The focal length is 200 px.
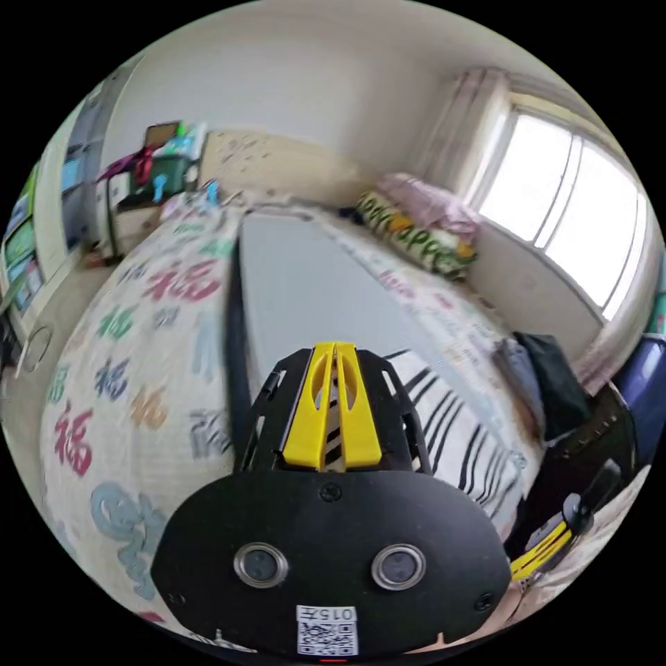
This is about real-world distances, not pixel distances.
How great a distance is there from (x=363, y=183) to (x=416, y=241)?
137.3cm

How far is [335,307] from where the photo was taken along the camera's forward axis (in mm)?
572

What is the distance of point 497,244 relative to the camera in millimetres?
1296

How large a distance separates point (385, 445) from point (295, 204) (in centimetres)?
236.3

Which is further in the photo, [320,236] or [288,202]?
[288,202]

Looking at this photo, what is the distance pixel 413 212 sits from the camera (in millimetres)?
1360

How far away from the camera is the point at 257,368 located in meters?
0.359

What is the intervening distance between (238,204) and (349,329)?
63.79 inches

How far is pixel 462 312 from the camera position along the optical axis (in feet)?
3.381

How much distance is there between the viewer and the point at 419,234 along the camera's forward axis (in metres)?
1.322

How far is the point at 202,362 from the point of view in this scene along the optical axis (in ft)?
1.105

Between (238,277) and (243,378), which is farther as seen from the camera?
(238,277)

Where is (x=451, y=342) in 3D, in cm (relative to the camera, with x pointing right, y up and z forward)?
(46.1, -1.0, 69.1)

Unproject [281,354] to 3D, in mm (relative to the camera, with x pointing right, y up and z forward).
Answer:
(-111, -30, 398)

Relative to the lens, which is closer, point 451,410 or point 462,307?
point 451,410

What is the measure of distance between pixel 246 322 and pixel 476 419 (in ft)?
2.122

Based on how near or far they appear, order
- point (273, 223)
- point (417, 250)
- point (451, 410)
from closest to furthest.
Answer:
1. point (451, 410)
2. point (273, 223)
3. point (417, 250)

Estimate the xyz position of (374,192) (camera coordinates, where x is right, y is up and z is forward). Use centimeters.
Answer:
(43.4, 160.5, 174.7)

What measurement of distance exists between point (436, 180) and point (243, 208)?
209.5 centimetres

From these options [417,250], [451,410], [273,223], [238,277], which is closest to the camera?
[451,410]

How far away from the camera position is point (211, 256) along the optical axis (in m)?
0.632

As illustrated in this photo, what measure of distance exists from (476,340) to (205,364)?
1071 mm

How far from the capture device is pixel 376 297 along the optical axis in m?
0.702
